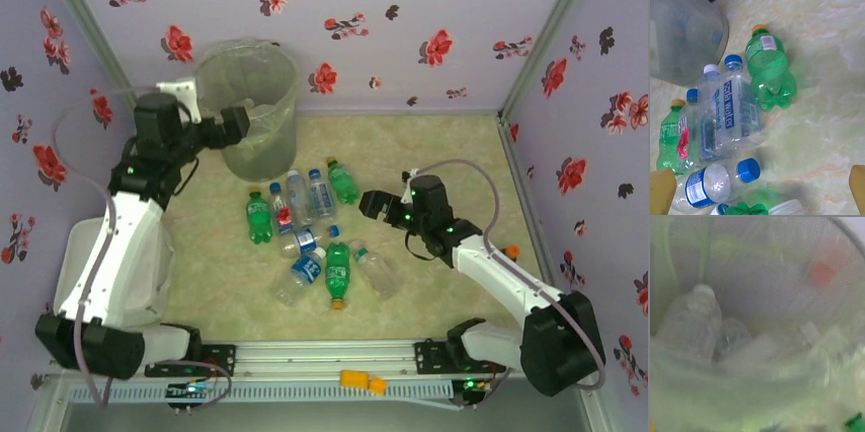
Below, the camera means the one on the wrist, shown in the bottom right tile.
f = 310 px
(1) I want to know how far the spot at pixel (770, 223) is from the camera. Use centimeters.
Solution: I'd say 38.3 cm.
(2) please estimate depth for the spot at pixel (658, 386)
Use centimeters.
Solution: 20.3 cm from the camera.
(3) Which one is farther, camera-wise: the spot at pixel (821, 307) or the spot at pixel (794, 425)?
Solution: The spot at pixel (794, 425), I'd say.
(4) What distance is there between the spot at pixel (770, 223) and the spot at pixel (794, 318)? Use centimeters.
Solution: Approximately 13.0 cm.
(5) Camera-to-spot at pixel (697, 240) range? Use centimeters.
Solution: The camera is 39.7 cm from the spot at pixel (697, 240).
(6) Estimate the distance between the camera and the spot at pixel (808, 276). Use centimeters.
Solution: That's 38.7 cm.
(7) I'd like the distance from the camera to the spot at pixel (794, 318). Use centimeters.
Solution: It's about 43.1 cm away.
